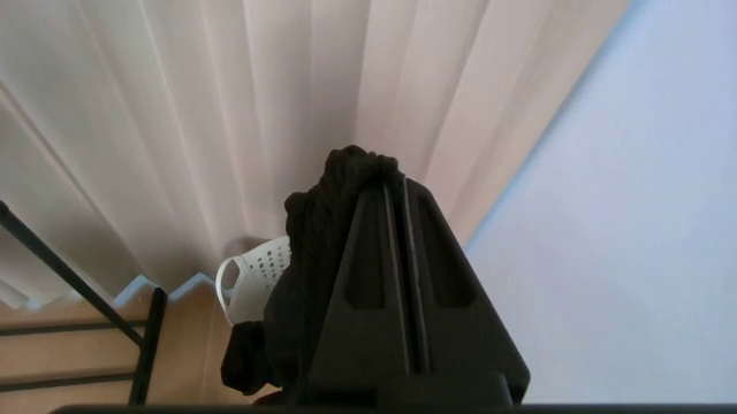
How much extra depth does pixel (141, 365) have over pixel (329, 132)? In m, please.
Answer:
0.350 metres.
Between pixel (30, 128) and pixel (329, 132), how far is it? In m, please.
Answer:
0.554 metres.
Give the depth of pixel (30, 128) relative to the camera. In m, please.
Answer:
0.680 metres.
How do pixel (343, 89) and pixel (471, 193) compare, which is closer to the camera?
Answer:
Pixel (343, 89).
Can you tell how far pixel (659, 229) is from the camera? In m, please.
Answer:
0.565 metres.
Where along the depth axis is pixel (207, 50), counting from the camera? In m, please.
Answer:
0.629 metres.
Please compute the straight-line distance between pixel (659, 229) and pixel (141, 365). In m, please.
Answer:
1.360 metres.
